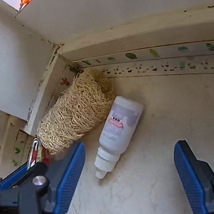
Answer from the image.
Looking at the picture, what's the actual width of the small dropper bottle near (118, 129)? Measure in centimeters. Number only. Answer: 2.4
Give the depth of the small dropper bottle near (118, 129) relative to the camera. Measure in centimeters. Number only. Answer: 14.4
